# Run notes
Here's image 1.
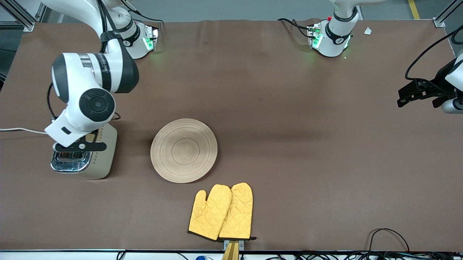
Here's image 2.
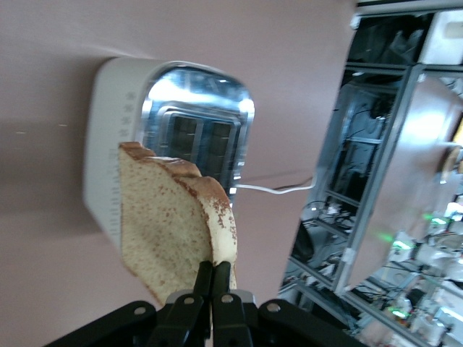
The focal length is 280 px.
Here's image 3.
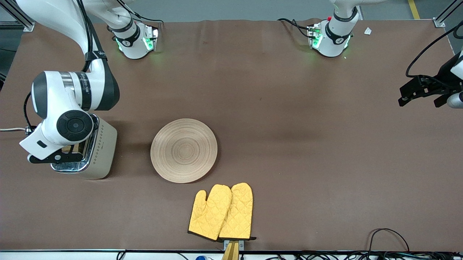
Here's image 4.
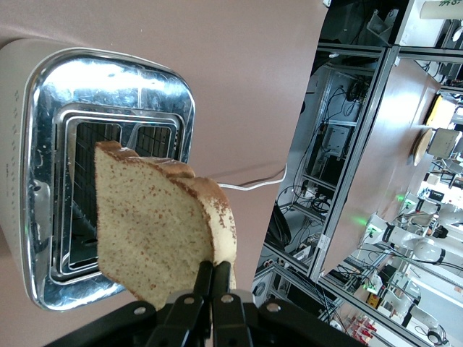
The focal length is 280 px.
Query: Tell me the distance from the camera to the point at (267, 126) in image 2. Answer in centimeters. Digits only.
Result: 66.0
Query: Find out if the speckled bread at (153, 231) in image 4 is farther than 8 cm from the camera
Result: Yes.
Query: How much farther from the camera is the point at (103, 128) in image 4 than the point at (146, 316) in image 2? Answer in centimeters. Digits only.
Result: 13.1
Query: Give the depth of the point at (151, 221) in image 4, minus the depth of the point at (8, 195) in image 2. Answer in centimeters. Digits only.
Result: -19.3
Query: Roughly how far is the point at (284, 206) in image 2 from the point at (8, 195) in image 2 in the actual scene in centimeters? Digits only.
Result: 63.9
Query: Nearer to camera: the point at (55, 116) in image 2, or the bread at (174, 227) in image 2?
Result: bread at (174, 227) in image 2
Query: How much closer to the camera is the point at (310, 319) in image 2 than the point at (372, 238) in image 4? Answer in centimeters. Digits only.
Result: 177.4
